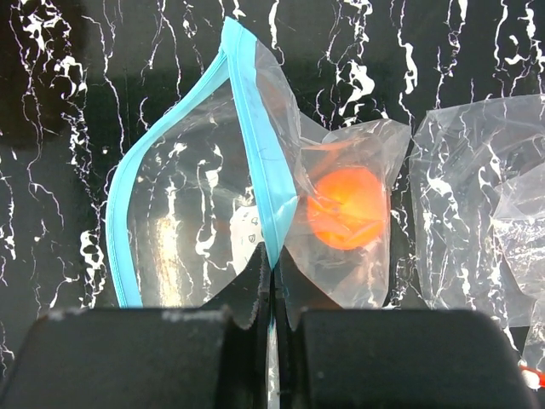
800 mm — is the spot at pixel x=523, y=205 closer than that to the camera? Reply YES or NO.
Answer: YES.
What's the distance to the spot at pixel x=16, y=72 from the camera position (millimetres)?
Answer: 359 mm.
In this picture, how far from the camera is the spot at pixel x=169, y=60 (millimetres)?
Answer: 355 mm.
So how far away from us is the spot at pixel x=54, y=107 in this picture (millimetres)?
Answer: 360 mm.
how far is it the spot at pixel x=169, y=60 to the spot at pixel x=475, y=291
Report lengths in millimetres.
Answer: 416 mm.
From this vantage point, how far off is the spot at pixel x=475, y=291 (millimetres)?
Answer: 360 mm.
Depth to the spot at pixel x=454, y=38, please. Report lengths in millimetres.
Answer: 346 mm.
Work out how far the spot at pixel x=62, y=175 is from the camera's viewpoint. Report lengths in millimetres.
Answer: 365 mm.
